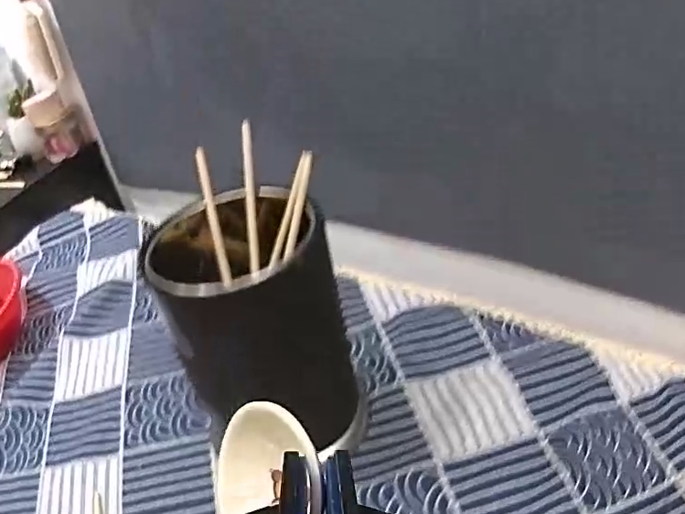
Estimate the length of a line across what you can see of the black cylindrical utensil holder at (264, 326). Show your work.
Real size ≈ 9.4 cm
Opposite edges: (174, 343), (340, 307)
Size in pixels = √((340 - 174)² + (343 - 307)²) = 170 px
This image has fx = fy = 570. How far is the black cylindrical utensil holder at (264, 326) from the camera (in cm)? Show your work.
Depth = focal length × real size / size in pixels = 570 × 9.4 / 170 = 31.5 cm
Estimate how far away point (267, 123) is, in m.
0.54
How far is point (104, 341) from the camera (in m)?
0.52
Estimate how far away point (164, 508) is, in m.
0.37
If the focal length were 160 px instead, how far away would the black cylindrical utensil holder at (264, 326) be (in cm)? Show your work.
Depth = focal length × real size / size in pixels = 160 × 9.4 / 170 = 8.8 cm
